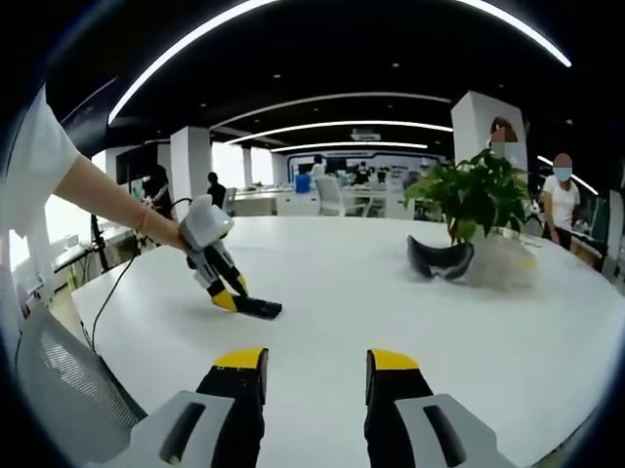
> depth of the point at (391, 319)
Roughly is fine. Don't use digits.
three hundred seven millimetres
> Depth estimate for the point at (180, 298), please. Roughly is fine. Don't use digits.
three hundred seventy-eight millimetres
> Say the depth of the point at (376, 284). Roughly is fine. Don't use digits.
four hundred twenty millimetres
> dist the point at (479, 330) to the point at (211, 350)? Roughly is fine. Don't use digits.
four hundred twenty-three millimetres
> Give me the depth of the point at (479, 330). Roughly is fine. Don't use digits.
two hundred thirty-eight millimetres
